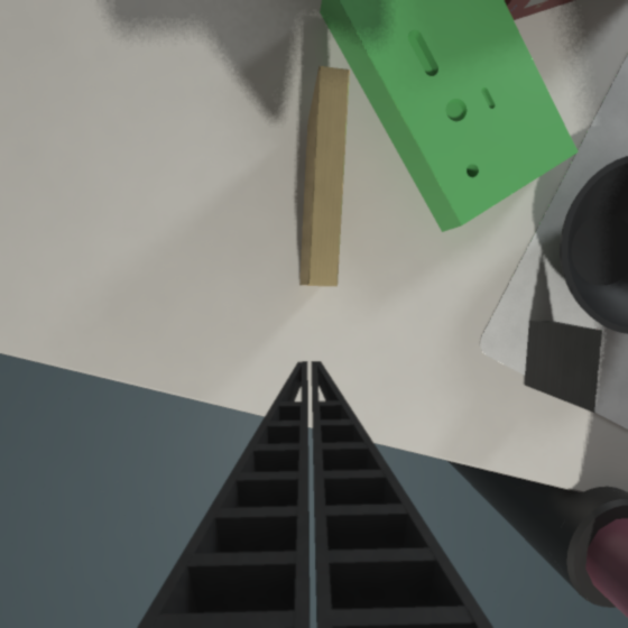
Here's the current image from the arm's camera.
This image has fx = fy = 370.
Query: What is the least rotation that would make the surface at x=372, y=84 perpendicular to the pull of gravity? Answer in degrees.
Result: 90
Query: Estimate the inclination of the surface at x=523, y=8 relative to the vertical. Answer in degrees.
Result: 0
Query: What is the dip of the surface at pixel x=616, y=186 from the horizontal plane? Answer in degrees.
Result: 45
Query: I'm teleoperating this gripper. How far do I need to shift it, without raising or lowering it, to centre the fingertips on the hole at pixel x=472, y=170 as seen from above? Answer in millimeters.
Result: 157
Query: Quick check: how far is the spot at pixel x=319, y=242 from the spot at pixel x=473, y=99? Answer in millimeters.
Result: 148
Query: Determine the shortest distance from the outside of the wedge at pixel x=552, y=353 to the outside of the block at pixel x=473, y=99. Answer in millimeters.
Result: 94
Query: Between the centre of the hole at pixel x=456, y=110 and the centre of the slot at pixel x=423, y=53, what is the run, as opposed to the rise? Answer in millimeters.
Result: 41
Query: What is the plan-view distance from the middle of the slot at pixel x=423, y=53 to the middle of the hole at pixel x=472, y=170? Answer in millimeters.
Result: 79
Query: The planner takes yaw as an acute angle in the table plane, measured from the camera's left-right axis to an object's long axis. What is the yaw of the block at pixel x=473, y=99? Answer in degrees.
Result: 58
